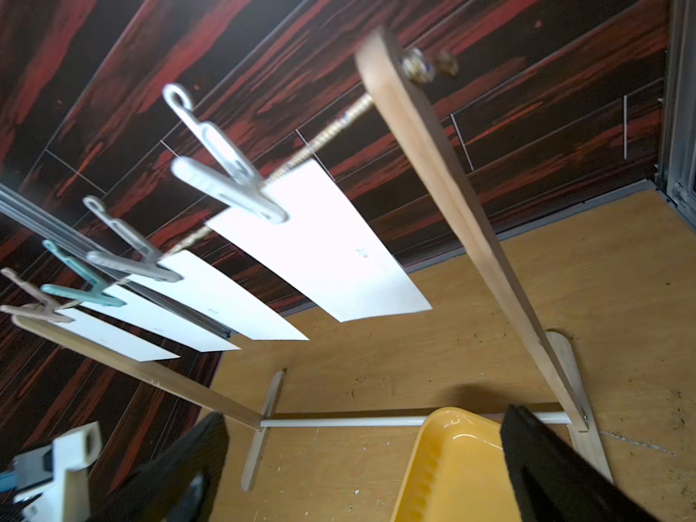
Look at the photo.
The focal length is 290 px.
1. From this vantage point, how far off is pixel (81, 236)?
Approx. 0.792 m.
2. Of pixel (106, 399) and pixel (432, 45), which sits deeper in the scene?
Pixel (106, 399).
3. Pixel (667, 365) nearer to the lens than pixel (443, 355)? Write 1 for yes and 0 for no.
1
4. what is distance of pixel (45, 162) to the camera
Approx. 0.627 m.
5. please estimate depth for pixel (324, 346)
Approx. 0.710 m.
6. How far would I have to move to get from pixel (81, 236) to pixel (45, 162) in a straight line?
Approx. 0.221 m.
